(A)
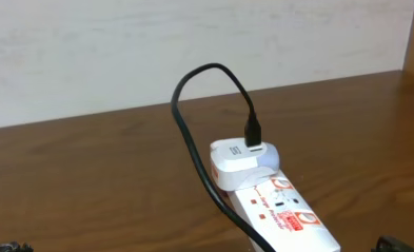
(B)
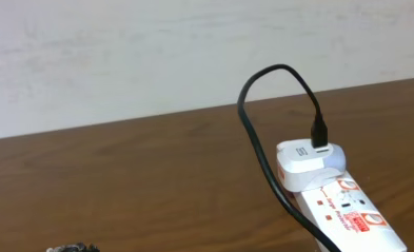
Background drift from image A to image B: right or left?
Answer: right
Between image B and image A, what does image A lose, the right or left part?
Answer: left
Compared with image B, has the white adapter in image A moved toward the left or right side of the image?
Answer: left
